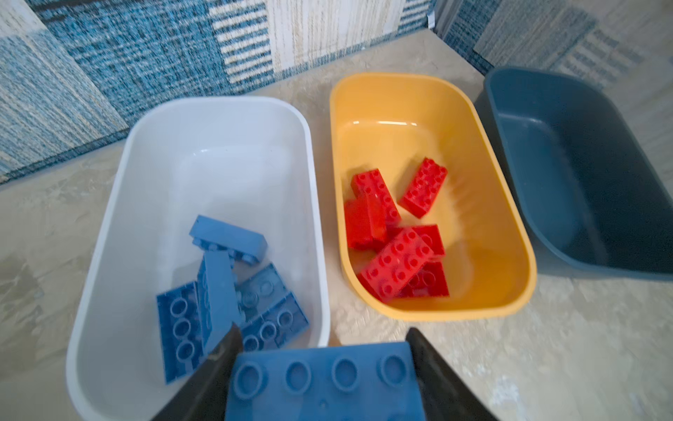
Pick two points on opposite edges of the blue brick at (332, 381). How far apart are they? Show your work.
True size ≈ 5.9 cm
Edge pixels: (230, 381), (416, 381)
Size in pixels = 416 − 230 = 186 px
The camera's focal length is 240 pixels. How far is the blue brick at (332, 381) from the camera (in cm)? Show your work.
Distance = focal length × true size ÷ size in pixels = 240 × 5.9 ÷ 186 = 7.6 cm
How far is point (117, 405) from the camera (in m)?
0.141
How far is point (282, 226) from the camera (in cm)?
25.2
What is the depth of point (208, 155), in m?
0.277
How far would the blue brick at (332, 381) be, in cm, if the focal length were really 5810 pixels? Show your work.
Distance = focal length × true size ÷ size in pixels = 5810 × 5.9 ÷ 186 = 184.3 cm
